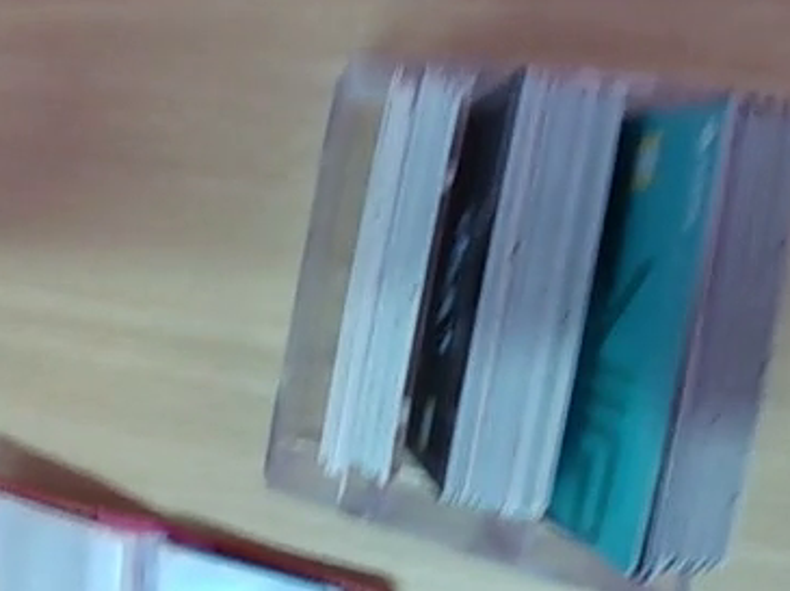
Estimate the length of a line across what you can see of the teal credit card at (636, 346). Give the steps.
Actual size ≈ 8.5 cm
Endpoints: (597, 549), (683, 107)
Size in the image = √((683 - 597)² + (549 - 107)²) = 450 px
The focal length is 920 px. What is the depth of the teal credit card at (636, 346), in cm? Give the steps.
Depth = focal length · actual size / size in the image = 920 · 8.5 / 450 = 17.4 cm
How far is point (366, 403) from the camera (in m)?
0.19
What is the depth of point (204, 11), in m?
0.26
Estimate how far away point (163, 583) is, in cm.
25.3
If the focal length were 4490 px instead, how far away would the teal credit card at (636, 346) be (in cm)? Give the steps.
Depth = focal length · actual size / size in the image = 4490 · 8.5 / 450 = 84.8 cm
